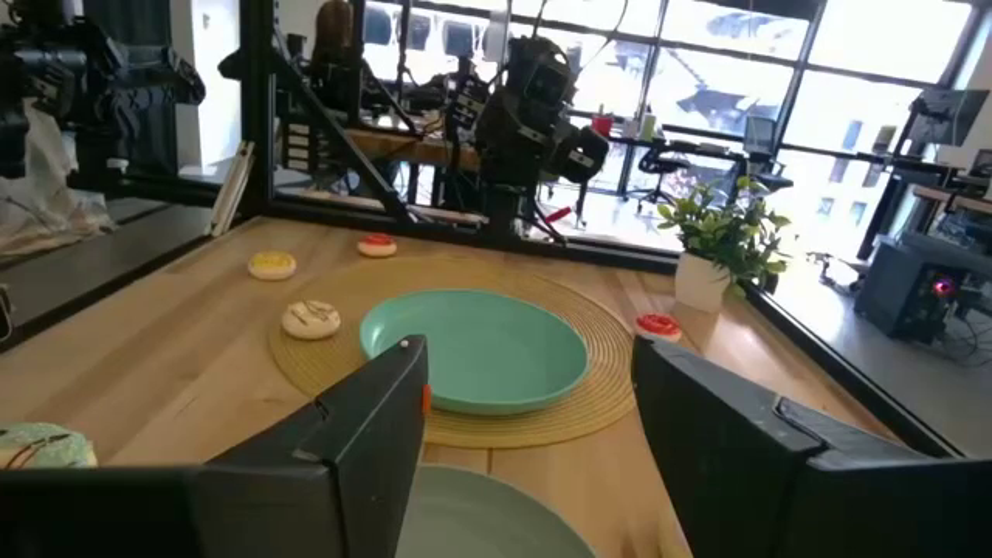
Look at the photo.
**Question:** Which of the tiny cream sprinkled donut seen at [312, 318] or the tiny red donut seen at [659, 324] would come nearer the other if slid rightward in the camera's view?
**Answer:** the tiny cream sprinkled donut

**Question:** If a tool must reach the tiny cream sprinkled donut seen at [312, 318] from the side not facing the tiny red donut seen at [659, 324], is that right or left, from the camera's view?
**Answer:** left

